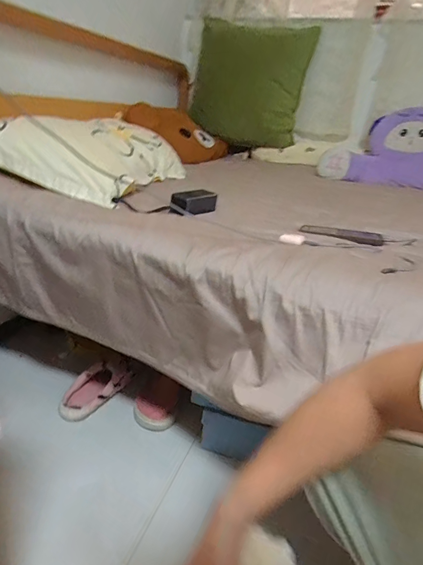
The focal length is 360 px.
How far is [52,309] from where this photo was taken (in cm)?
72.1

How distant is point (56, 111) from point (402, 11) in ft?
3.993

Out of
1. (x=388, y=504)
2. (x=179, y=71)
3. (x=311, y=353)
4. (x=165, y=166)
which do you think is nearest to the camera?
(x=388, y=504)

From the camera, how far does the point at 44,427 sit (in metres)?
0.816

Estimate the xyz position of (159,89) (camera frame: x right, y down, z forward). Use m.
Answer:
(-0.222, -0.828, 1.537)

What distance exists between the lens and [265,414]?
1.657ft

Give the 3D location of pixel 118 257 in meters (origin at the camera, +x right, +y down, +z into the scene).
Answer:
(-0.161, -0.043, 0.620)

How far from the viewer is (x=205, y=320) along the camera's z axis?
0.595 m

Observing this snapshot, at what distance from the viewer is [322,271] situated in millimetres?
567

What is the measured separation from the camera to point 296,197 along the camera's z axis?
1288mm

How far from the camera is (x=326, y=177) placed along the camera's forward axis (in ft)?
4.597

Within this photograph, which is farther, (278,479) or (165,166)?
(165,166)

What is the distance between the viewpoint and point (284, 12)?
203.0 centimetres

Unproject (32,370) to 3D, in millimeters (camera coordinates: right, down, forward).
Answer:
(-490, 241, 979)

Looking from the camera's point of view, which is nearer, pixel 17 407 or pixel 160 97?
pixel 17 407

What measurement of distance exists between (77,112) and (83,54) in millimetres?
292

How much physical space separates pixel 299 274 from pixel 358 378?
25.7 centimetres

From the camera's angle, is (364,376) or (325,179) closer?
(364,376)

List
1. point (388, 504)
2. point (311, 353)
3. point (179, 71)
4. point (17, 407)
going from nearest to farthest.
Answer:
point (388, 504), point (311, 353), point (17, 407), point (179, 71)

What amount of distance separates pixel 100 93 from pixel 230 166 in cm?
59.7

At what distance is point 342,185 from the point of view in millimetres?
1385

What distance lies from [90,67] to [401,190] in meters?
1.240

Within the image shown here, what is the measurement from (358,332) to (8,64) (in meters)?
1.411
